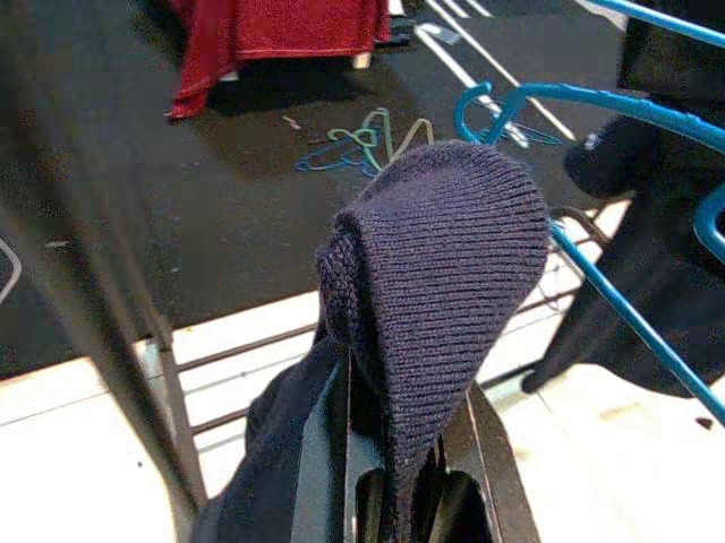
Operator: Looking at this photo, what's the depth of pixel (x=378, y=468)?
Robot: 0.065 m
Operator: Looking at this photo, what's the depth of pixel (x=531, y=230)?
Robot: 0.077 m
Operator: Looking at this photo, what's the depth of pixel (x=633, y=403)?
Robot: 1.020 m
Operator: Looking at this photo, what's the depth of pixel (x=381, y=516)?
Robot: 0.068 m
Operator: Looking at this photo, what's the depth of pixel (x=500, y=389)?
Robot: 0.985 m
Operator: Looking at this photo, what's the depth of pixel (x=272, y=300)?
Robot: 1.007 m
